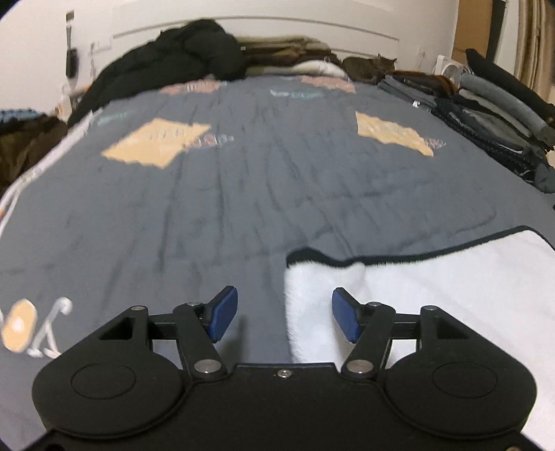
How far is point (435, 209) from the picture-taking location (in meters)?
0.336

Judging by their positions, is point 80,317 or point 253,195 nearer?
point 80,317

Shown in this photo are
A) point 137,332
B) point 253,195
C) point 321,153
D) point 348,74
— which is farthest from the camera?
point 348,74

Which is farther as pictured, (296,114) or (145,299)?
(296,114)

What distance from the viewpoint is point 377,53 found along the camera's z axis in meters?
1.334

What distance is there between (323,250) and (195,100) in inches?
25.02

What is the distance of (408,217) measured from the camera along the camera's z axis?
12.37 inches

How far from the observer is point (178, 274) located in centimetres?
22.2

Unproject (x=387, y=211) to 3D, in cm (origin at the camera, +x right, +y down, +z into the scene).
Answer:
(13.5, -2.3, 32.1)

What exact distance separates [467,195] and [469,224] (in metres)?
0.100

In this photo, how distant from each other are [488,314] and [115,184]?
0.502 m

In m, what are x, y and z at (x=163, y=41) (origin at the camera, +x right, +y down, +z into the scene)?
(-0.502, -0.775, 0.776)

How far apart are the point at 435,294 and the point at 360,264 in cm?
7.8

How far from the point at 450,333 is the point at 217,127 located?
52.6 cm

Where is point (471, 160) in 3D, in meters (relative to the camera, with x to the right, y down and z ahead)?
(0.470, -0.171, 0.512)

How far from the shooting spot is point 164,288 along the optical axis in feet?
0.683

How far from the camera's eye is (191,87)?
77.9cm

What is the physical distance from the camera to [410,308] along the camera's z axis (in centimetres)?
19.0

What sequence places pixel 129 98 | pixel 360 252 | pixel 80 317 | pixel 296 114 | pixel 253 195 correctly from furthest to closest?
pixel 129 98 > pixel 296 114 > pixel 253 195 > pixel 360 252 > pixel 80 317

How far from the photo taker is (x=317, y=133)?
50.3 cm

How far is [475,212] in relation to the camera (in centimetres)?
34.1

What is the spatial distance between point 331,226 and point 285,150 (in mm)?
198

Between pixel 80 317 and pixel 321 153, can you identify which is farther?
pixel 321 153
